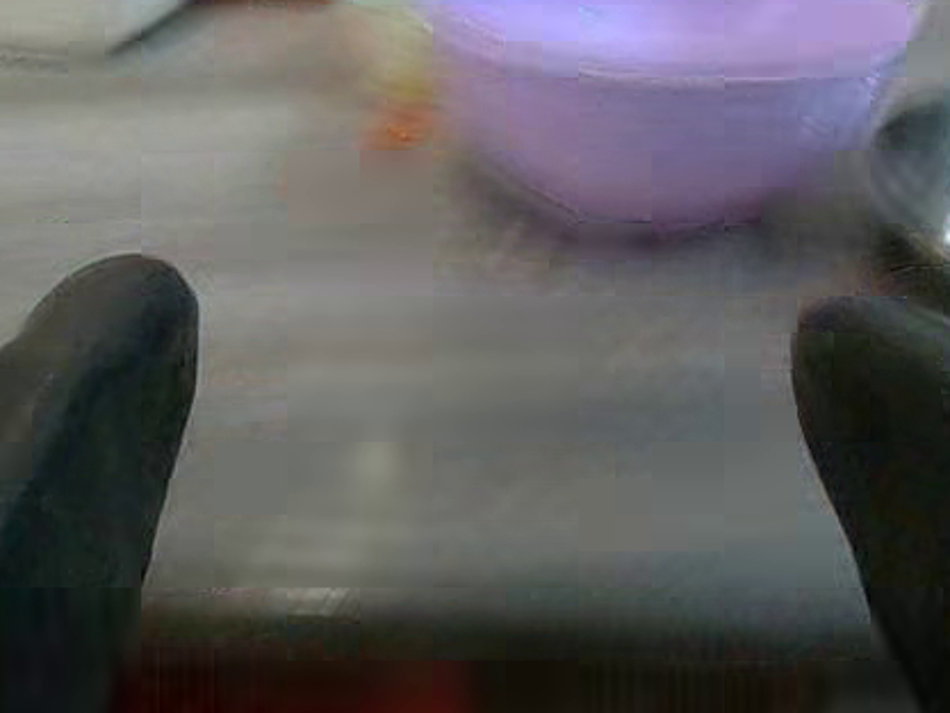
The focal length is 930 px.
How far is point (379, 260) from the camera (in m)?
0.252
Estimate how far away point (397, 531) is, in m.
0.171
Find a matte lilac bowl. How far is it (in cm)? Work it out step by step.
Position in the image: (664, 83)
Opposite edges: (447, 82), (885, 82)
Size in the image = 885 - 447 = 438 px
Physical size ≈ 10.5 cm
Depth = focal length × physical size / size in the image = 930 × 10.5 / 438 = 22.3 cm
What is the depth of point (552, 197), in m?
0.248
